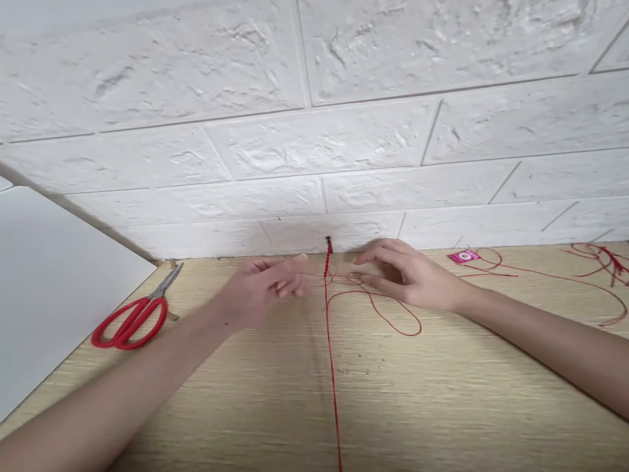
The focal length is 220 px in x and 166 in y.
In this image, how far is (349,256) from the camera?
0.370m

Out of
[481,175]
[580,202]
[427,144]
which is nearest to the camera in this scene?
[427,144]

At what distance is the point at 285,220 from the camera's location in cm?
30.0

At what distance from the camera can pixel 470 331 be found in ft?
0.845

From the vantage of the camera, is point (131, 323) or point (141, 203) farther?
point (131, 323)

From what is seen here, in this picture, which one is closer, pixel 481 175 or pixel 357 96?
pixel 357 96

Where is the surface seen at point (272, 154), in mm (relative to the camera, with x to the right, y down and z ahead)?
(-41, -105, 210)

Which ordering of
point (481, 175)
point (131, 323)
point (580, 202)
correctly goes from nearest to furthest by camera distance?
point (481, 175)
point (580, 202)
point (131, 323)

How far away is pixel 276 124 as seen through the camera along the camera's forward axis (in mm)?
186

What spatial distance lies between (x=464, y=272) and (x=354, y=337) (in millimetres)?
199

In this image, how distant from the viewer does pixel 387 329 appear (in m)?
0.268

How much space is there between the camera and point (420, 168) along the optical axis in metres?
0.225

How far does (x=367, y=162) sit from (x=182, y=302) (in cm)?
36.8

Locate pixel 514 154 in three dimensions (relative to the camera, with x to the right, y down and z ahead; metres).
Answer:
(0.196, -0.105, 0.210)

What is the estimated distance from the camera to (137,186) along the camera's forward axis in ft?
0.831

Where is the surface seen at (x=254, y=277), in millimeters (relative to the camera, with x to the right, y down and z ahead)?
(-58, 53, 211)

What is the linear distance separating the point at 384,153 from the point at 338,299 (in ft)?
0.809

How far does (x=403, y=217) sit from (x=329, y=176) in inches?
5.19

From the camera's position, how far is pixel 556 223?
30.4cm

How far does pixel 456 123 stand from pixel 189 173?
26.5cm

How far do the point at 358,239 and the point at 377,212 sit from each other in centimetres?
7.2

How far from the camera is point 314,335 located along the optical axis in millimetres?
272

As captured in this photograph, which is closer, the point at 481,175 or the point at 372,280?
the point at 481,175
